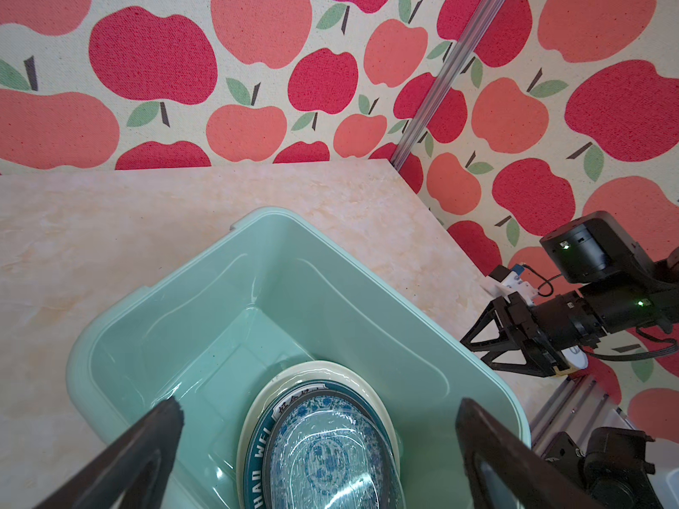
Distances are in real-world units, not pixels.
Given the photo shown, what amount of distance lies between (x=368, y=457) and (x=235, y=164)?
0.602 meters

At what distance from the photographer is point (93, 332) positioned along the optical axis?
7.69 inches

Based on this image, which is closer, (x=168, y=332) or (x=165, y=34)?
(x=168, y=332)

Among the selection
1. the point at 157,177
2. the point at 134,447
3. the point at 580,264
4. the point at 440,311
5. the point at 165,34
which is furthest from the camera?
the point at 440,311

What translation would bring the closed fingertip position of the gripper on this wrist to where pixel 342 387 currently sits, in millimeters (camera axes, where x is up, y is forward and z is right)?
(-116, 285, 9)

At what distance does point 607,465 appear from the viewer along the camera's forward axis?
40.2 cm

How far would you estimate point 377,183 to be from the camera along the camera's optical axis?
83.5 cm

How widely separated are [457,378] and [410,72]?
2.351 ft

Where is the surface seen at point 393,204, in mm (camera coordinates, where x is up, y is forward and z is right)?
(129, 798, 144)

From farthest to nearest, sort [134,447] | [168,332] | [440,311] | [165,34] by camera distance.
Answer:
[440,311] → [165,34] → [168,332] → [134,447]

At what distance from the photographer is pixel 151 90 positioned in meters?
0.462

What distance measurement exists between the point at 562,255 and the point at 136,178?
0.673 m

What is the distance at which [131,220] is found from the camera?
461 mm

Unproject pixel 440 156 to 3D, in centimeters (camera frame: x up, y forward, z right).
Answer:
(27.6, 88.0, 30.0)

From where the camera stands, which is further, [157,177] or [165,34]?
[157,177]

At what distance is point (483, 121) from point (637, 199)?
34.8 centimetres

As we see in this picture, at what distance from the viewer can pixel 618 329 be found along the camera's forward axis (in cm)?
34.2

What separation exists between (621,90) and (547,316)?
492 millimetres

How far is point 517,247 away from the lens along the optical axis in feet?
2.509

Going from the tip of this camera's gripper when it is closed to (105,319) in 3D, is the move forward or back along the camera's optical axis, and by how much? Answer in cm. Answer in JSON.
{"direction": "forward", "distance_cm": 10.7}

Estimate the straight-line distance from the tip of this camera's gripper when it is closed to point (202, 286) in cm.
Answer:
24.3

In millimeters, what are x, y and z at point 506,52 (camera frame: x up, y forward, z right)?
(451, 703, 392)

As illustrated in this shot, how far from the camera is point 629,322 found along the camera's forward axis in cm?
33.4

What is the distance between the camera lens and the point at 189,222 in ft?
1.659

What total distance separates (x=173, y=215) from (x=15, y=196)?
0.730 feet

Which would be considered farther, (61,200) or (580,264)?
(61,200)

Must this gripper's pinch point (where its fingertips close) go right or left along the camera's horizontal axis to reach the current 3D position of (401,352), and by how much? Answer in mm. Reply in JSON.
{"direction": "right", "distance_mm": 82}
